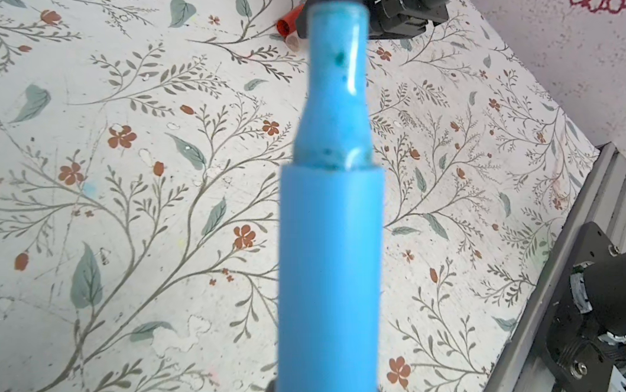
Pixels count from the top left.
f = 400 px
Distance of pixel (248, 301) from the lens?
About 24.5 centimetres.
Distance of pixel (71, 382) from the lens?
About 19.4 centimetres.
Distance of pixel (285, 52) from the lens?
About 35.0 centimetres.
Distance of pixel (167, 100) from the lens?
About 27.8 centimetres.
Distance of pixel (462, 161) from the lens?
About 40.0 centimetres.
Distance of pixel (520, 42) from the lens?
About 59.9 centimetres.
